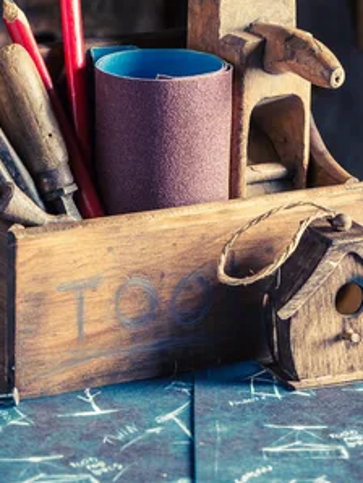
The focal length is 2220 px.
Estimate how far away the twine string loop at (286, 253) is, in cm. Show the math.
Opposite edges: (221, 284), (339, 211)
True span: about 6.0 cm
Span in the image = sqrt((339 - 221)^2 + (284 - 211)^2) = 139 px
Distance from the camera = focal length * true span / span in the image = 2220 * 6.0 / 139 = 95.8 cm
